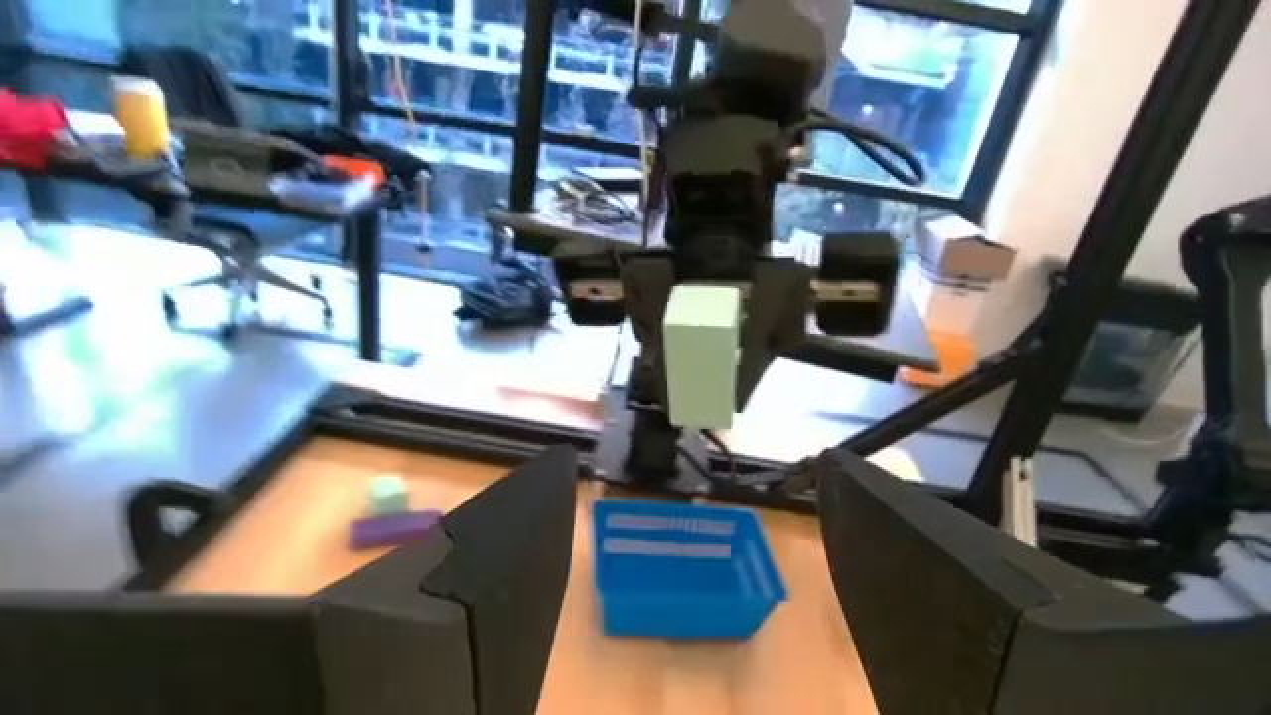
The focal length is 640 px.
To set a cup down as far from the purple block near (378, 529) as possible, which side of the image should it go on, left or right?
right
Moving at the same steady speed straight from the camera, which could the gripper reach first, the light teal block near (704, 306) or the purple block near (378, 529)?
the light teal block
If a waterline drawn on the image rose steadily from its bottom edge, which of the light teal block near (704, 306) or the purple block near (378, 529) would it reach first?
the purple block
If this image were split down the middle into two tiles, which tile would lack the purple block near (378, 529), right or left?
right
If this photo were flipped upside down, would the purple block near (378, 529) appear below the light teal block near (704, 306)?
no
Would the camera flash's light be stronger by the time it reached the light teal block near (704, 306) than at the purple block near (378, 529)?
yes
